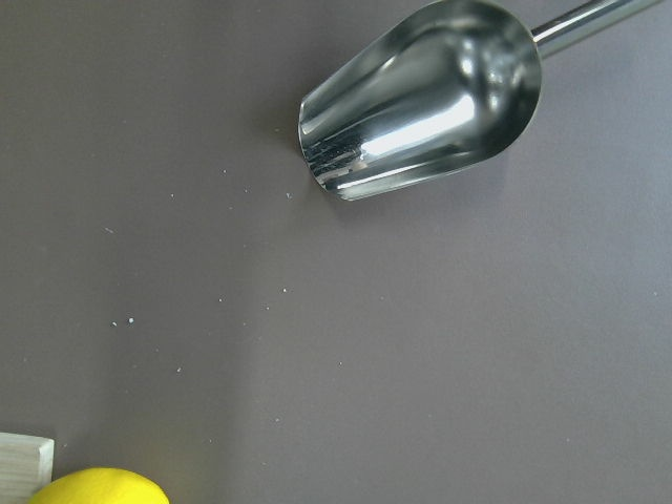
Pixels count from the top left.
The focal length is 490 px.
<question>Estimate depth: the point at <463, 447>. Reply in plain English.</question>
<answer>The camera is 0.338m from the point at <463, 447>.</answer>
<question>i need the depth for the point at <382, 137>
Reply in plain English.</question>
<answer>The depth is 0.309m.</answer>
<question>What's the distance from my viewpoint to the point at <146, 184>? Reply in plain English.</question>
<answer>0.322m or so.</answer>
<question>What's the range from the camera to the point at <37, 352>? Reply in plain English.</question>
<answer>0.323m from the camera.</answer>
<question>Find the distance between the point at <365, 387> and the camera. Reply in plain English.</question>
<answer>Looks like 0.334m.</answer>
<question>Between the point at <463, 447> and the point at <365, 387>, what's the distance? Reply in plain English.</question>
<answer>It's about 0.081m.</answer>
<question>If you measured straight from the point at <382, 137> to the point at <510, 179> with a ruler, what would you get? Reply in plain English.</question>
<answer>Around 0.095m.</answer>
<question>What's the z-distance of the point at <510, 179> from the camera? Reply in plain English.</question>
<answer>Roughly 0.332m from the viewpoint.</answer>
